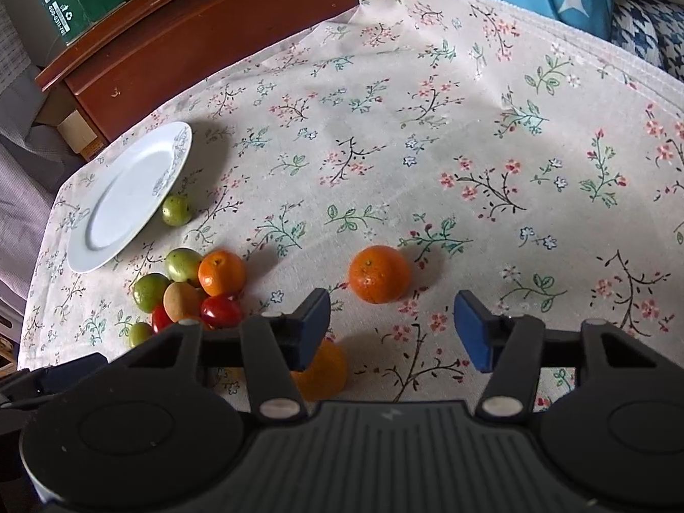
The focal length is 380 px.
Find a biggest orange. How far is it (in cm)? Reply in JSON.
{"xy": [380, 276], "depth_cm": 19.6}
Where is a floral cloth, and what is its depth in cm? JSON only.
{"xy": [538, 170], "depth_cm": 24.2}
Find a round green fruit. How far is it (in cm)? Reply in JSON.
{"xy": [148, 289], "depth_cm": 23.3}
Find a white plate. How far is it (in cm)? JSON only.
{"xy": [120, 202], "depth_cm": 34.7}
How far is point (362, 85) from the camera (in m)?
0.362
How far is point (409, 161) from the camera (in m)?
0.271
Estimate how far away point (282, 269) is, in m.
0.244
